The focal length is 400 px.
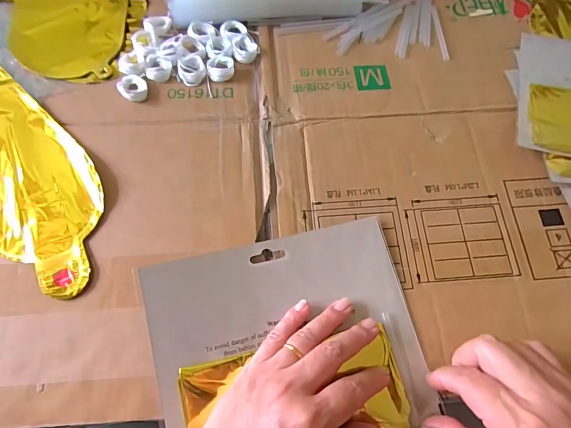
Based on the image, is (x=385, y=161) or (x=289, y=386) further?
(x=385, y=161)

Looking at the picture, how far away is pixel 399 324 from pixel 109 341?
0.725 feet

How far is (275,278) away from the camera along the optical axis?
0.314m

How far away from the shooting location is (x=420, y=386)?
29.0 cm

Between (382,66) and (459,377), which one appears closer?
(459,377)

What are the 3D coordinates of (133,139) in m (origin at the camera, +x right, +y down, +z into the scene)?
(-0.141, -0.069, 0.368)

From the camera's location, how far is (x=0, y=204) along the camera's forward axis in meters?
0.343

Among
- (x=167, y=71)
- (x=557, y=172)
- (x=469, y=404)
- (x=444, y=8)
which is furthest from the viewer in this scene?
(x=444, y=8)

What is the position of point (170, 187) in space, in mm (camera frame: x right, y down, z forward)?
(-101, -24, 348)

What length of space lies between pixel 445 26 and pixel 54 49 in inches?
16.47

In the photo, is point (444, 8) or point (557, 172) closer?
point (557, 172)

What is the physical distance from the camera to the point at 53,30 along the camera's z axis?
424 mm

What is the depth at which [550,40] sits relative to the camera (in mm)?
426

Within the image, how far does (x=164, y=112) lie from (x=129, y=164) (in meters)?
0.064

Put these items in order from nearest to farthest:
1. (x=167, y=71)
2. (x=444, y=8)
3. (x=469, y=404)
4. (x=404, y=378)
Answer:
(x=469, y=404), (x=404, y=378), (x=167, y=71), (x=444, y=8)

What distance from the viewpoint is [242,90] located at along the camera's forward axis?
39.8 centimetres

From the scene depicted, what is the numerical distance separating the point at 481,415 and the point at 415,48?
13.75 inches

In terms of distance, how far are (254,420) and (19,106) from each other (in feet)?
1.164

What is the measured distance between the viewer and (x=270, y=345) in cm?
28.0

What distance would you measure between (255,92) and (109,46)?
16.8cm

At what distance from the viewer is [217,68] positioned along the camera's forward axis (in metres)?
0.398

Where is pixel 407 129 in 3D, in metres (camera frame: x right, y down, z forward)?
(0.116, -0.080, 0.375)

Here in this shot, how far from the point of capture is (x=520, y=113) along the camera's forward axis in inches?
14.58
